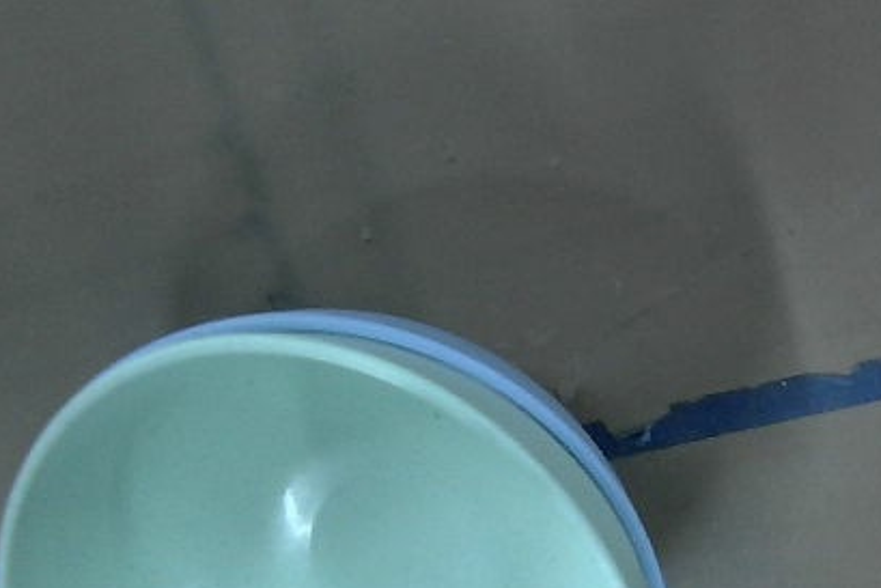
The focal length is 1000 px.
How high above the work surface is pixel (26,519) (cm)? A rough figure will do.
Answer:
approx. 5cm
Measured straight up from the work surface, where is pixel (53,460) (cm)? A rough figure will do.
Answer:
approx. 5cm
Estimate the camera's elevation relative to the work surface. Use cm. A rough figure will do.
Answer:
approx. 22cm
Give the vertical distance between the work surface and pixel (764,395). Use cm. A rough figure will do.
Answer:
approx. 0cm
